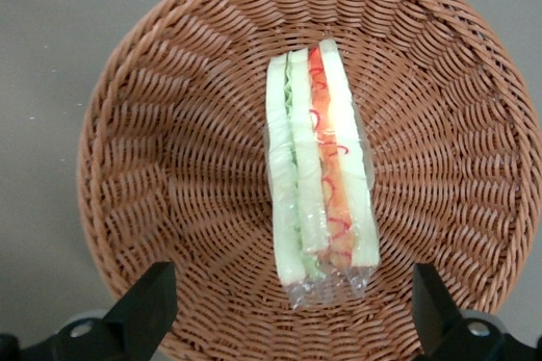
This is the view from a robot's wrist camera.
Shift the hand to face the basket at (179,145): how much over and up or down?
A: left 3.6 inches, up 1.1 inches
B: right 3.6 inches, down 1.1 inches
C: right 3.6 inches, up 1.1 inches
D: left 3.6 inches, down 1.1 inches
Answer: A
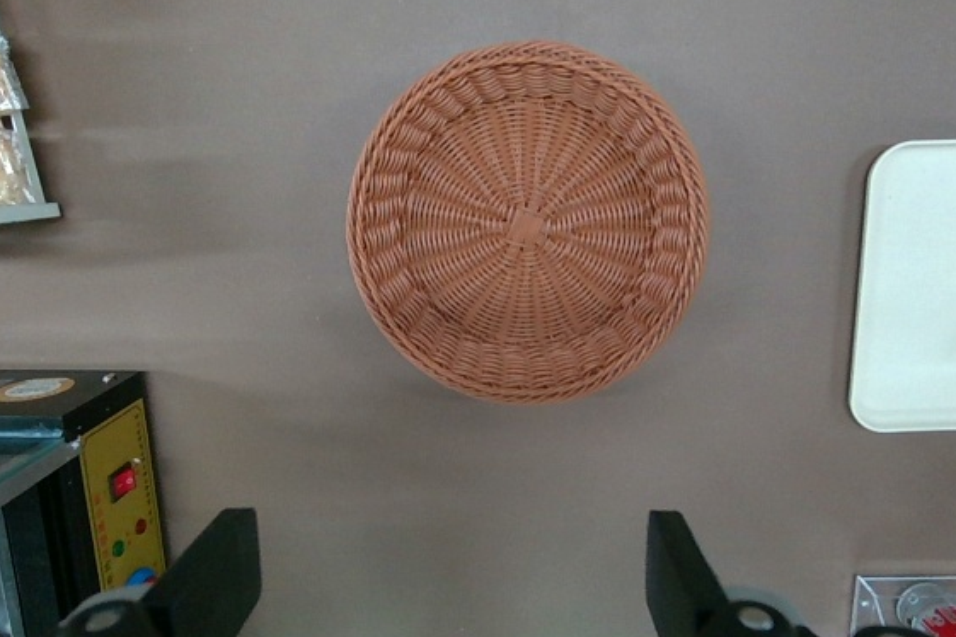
Shift the hand to face the basket at (527,222): how much over and up or down?
A: left 1.3 inches, up 2.3 inches
B: left 1.3 inches, down 2.3 inches
C: right 1.3 inches, down 2.3 inches
D: right 1.3 inches, up 2.3 inches
Answer: D
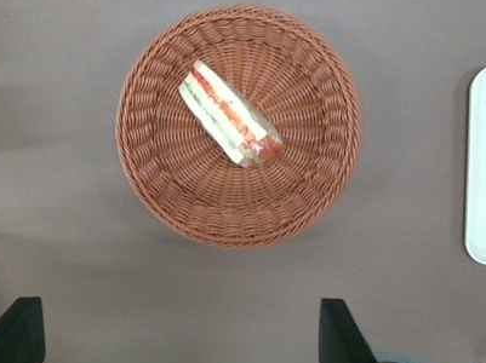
Shift the hand to face the sandwich: how much over and up or down?
A: left 1.0 inches, down 1.4 inches
B: right 1.0 inches, down 1.4 inches
C: left 1.0 inches, up 1.4 inches
D: right 1.0 inches, up 1.4 inches
Answer: D
